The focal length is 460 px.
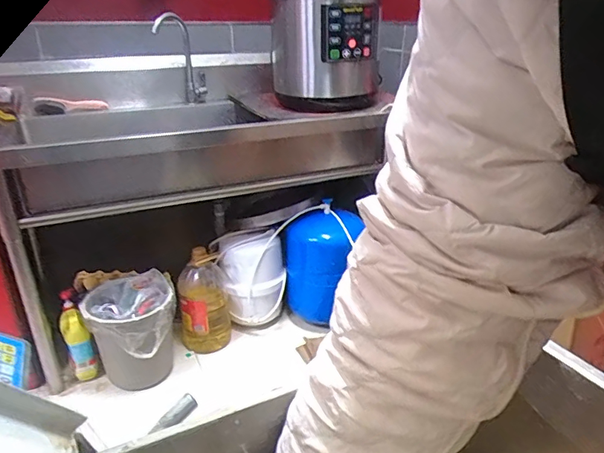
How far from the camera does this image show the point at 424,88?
0.191 m

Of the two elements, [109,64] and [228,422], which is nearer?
[228,422]

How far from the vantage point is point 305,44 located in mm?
1488

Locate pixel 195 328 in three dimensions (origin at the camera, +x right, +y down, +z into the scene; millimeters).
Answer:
(-363, 351, 1586)

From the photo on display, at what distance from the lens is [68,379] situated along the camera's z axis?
145.7 cm

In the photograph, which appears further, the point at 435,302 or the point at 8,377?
the point at 8,377

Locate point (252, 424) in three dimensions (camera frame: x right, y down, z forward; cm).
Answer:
(-3.3, 13.3, 31.1)

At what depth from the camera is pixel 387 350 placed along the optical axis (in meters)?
0.230

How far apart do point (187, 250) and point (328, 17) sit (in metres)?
0.939

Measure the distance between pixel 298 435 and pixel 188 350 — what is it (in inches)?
55.12

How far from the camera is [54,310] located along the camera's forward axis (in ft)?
5.282

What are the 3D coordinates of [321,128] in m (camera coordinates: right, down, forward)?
(0.063, -0.312, 1.480)

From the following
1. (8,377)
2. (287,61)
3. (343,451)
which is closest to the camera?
(343,451)

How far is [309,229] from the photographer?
64.52 inches

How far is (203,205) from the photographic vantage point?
1.511 meters

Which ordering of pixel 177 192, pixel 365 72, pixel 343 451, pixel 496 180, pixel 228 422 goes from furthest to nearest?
1. pixel 365 72
2. pixel 177 192
3. pixel 228 422
4. pixel 343 451
5. pixel 496 180

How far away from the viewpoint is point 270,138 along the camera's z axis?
1.364 m

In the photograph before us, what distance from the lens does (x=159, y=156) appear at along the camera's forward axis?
4.070 feet

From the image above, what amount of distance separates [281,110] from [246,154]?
8.32 inches

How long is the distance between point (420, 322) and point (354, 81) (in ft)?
4.632

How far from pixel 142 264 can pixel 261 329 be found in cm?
49.4

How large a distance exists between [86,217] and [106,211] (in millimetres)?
53

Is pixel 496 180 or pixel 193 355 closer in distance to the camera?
pixel 496 180
